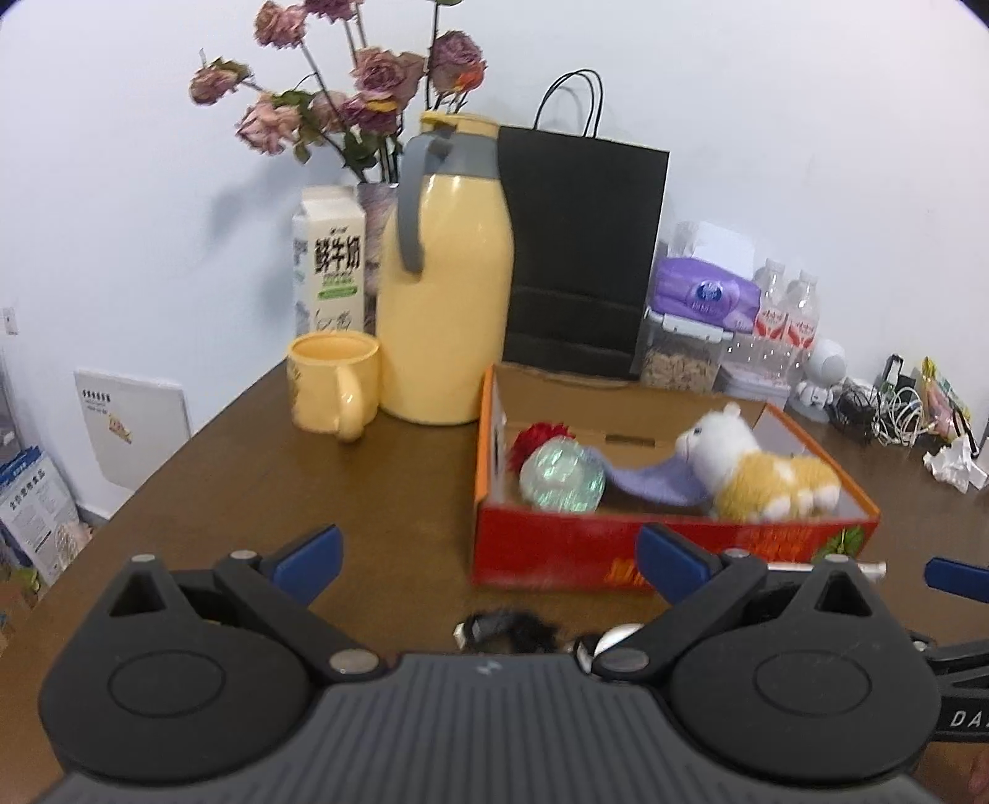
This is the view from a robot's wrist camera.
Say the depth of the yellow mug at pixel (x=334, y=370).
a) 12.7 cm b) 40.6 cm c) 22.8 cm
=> b) 40.6 cm
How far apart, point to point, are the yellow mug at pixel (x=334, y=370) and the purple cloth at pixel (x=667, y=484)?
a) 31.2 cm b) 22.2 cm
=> a) 31.2 cm
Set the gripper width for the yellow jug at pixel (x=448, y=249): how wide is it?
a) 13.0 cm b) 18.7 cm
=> a) 13.0 cm
